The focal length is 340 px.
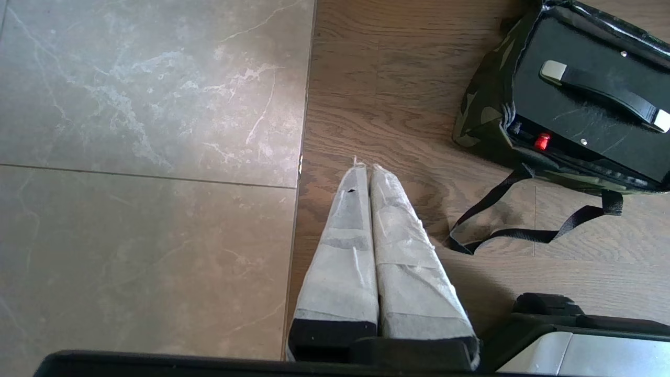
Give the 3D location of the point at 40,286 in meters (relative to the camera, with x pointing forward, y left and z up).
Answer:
(0.602, 0.538, -0.167)

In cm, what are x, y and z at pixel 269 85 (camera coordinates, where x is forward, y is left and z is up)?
(63.5, 13.0, 20.6)

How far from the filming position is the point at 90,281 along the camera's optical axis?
0.598 meters

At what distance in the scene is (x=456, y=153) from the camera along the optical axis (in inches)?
24.56

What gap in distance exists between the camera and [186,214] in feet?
1.983

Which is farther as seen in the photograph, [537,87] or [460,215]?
[460,215]

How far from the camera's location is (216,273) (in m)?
0.593

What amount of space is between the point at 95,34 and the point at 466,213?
777mm

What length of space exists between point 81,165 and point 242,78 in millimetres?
338

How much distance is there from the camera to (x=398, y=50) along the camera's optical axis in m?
0.644

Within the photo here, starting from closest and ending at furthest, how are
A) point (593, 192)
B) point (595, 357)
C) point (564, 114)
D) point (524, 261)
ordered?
point (595, 357) → point (564, 114) → point (593, 192) → point (524, 261)

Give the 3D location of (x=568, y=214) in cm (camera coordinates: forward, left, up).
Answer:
(61.1, -41.9, -3.7)

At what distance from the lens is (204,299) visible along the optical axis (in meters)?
0.588

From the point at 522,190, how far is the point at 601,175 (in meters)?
0.152

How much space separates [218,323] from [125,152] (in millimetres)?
356

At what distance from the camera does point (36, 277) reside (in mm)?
604

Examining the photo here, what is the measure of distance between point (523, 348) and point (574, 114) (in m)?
0.336

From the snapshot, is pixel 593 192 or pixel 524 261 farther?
pixel 524 261

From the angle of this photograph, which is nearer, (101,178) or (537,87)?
(537,87)

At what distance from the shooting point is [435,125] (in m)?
0.629

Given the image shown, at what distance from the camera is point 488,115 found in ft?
1.646

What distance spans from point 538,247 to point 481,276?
11.8 centimetres

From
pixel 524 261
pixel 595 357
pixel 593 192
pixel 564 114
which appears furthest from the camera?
pixel 524 261
